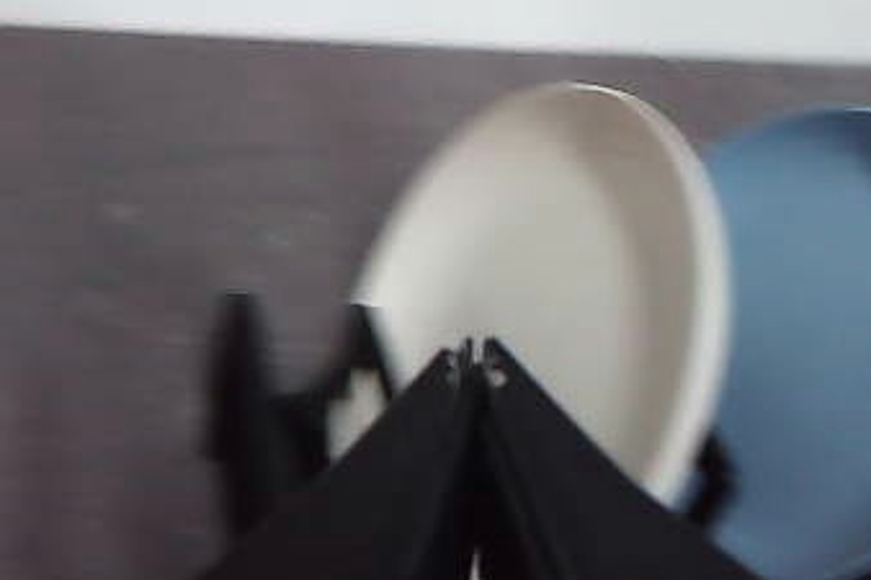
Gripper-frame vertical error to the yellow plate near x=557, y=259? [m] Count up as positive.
-0.13
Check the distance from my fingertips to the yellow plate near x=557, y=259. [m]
0.32
